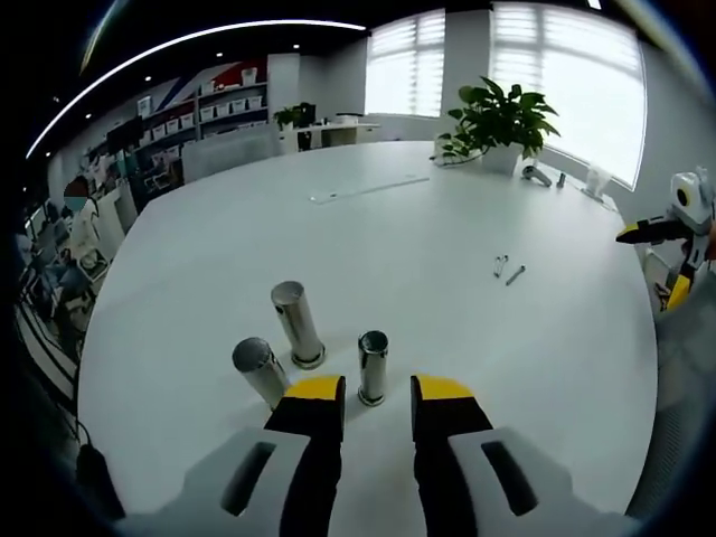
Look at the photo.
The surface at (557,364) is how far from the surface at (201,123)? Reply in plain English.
Around 200.1 in.
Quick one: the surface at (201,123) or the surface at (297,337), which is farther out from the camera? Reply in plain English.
The surface at (201,123), by depth.
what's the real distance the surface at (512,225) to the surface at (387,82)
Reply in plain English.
Estimated: 148.0 in.
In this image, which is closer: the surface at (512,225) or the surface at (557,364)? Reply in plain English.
the surface at (557,364)
